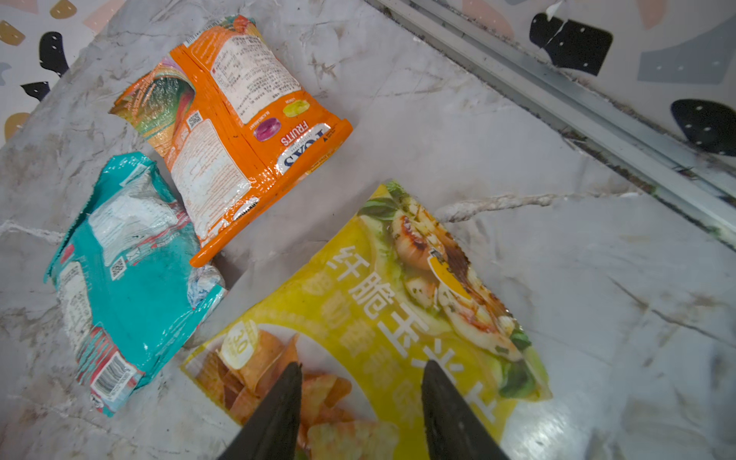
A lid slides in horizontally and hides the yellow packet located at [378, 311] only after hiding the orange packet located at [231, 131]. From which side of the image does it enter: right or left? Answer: Left
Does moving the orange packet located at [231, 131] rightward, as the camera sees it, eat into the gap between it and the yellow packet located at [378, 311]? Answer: Yes
